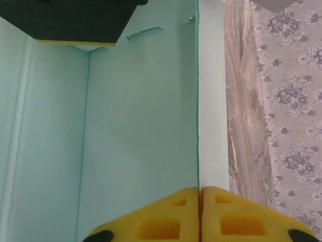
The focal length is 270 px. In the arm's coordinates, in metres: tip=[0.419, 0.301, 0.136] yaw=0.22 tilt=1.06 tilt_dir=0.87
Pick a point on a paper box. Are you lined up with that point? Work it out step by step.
Paper box: pixel (140, 111)
Where the gripper would land if lowered straight down: (47, 175)
Gap right in the image ≈ 0.029 m
Gap up in the image ≈ 0.035 m
Image right, in the arm's axes = (cos(yaw), sin(yaw)) = (cos(0.22), sin(0.22)) = (0.976, 0.218)
Image up, in the arm's axes = (-sin(yaw), cos(yaw)) = (-0.218, 0.976)
Move = gap right × image right + gap up × image up = 0.029 × (0.976, 0.218) + 0.035 × (-0.218, 0.976) = (0.021, 0.040) m
Goal = tip + move = (0.419, 0.301) + (0.021, 0.040) = (0.440, 0.341) m
Length of the move = √(0.021² + 0.040²) = 0.045 m
Lined up (within 0.02 m)? 0.045 ≥ 0.02, so no
